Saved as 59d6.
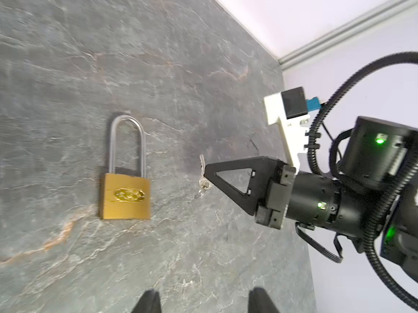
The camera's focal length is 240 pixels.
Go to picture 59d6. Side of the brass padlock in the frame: left.
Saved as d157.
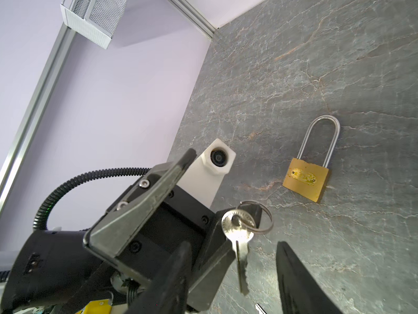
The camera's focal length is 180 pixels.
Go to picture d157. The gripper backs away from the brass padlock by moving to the left.
